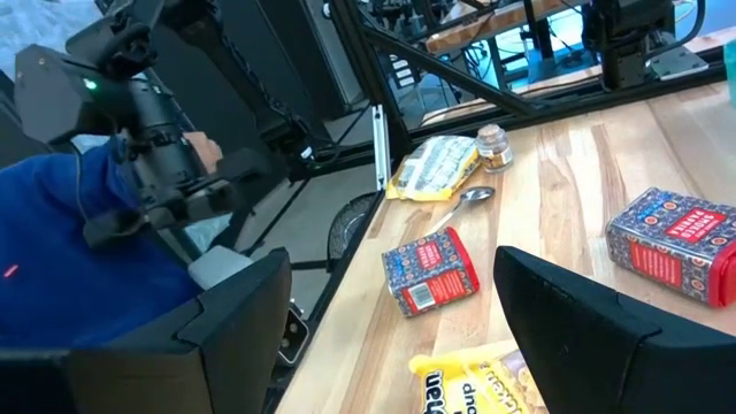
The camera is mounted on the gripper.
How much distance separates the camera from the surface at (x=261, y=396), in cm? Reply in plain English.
Depth: 8.5 cm.
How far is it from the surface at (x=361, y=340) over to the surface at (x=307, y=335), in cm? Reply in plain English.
Close to 6.2 cm.
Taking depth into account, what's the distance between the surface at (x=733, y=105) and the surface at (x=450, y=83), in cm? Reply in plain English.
I'd say 34.6 cm.
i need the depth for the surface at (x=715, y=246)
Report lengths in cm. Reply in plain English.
It's roughly 25.2 cm from the lens.
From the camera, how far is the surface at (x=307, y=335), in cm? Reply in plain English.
Looks like 39.9 cm.
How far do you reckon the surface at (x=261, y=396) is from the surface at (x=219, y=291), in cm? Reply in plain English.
The distance is about 2.7 cm.
